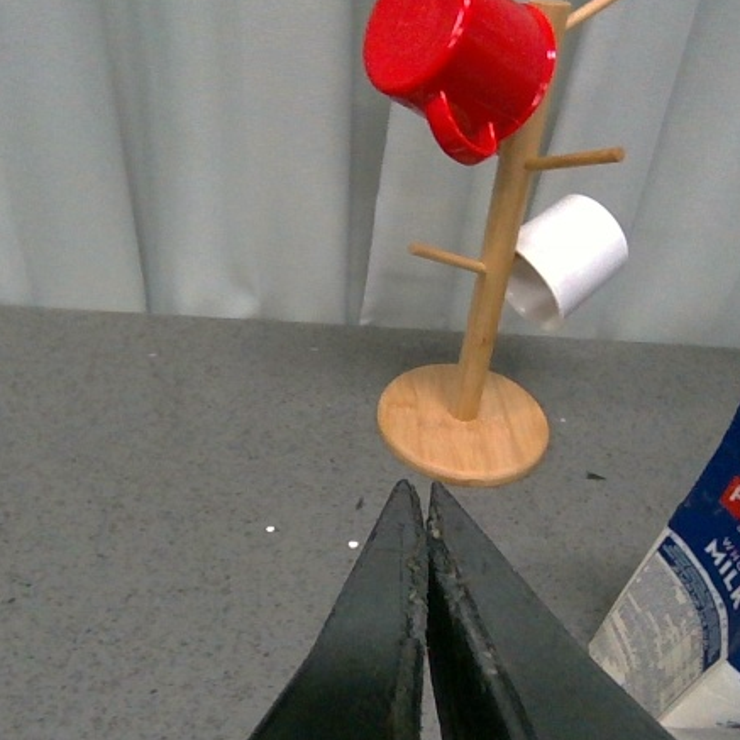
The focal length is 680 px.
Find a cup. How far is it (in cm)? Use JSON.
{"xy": [573, 248], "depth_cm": 43.1}
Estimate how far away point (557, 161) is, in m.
0.364
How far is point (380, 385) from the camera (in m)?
0.562
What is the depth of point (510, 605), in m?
0.072
